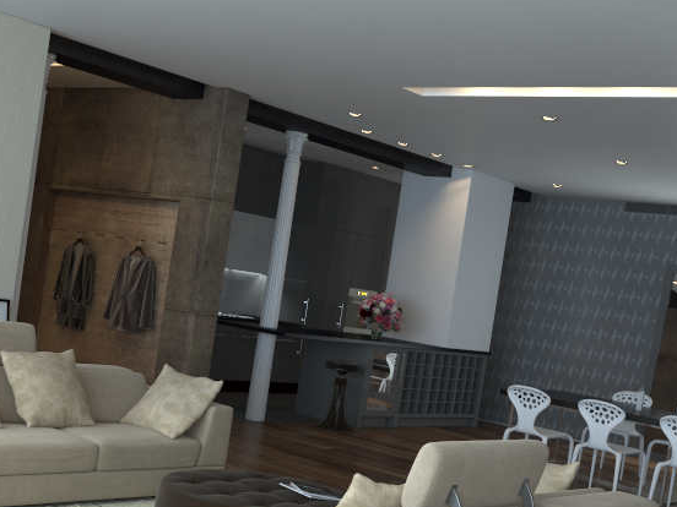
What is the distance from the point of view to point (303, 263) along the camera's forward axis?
45.8 ft

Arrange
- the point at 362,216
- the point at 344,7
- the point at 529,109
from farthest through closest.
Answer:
the point at 362,216 → the point at 529,109 → the point at 344,7

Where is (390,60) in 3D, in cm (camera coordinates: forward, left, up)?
(742, -35, 129)

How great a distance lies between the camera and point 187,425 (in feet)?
21.6

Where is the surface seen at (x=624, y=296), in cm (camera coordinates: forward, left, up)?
(1300, -346, -52)

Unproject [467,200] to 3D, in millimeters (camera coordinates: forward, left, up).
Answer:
(12453, -1481, 606)

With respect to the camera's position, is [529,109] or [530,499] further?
[529,109]

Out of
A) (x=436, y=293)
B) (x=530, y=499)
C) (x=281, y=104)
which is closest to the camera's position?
(x=530, y=499)

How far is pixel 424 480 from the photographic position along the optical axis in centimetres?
370

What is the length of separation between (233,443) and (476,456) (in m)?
5.52

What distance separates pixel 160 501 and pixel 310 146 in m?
7.78

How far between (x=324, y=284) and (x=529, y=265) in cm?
266

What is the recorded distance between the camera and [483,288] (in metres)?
12.9

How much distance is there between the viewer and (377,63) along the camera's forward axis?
24.8 feet

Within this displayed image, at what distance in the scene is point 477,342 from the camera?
508 inches

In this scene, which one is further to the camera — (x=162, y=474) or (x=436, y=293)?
(x=436, y=293)

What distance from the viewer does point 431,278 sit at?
12.7 m

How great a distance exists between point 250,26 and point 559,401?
4565mm

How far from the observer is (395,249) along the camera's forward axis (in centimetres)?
1304

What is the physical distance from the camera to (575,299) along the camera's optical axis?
44.0 ft

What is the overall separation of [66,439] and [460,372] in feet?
24.7

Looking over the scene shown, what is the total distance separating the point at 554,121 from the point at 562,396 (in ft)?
9.34

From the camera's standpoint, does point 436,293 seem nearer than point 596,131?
No
